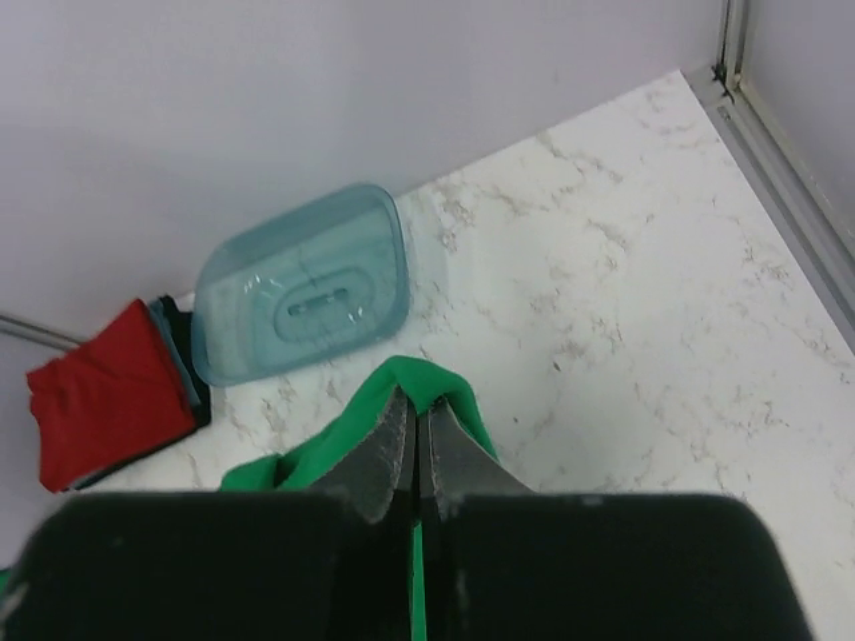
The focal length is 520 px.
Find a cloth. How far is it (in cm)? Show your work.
Position in the image: (108, 401)
Opposite edges: (38, 422), (171, 363)
Span in the image = sqrt((171 - 38)**2 + (422 - 363)**2) = 145 px
Actual span ~ 21.6 cm
Depth = focal length * actual span / span in the image = 520 * 21.6 / 145 = 77.5 cm
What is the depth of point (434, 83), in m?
0.650
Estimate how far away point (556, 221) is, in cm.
69.3
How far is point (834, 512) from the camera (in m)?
0.472
